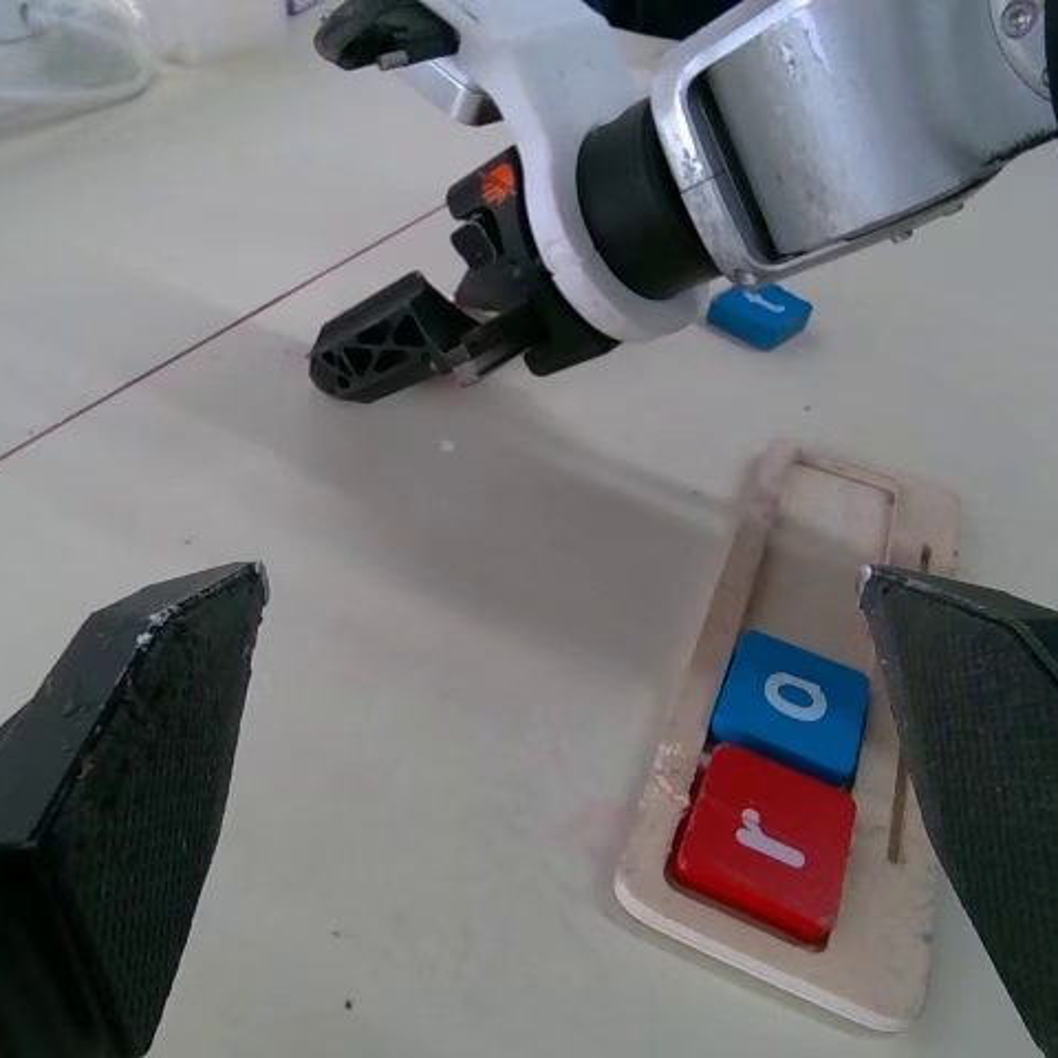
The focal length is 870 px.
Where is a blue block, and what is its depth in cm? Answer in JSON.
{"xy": [790, 704], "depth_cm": 19.5}
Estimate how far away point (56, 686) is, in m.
0.07
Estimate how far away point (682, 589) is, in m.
0.23
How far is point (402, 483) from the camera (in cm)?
24.1
